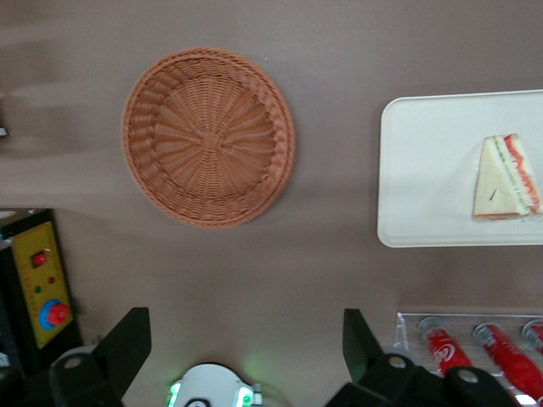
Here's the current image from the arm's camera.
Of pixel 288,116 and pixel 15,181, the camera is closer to pixel 288,116.
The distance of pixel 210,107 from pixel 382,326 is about 54 centimetres.
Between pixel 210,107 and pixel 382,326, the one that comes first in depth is pixel 210,107.
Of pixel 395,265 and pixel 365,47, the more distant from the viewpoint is pixel 395,265.
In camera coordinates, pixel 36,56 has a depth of 58 centimetres.
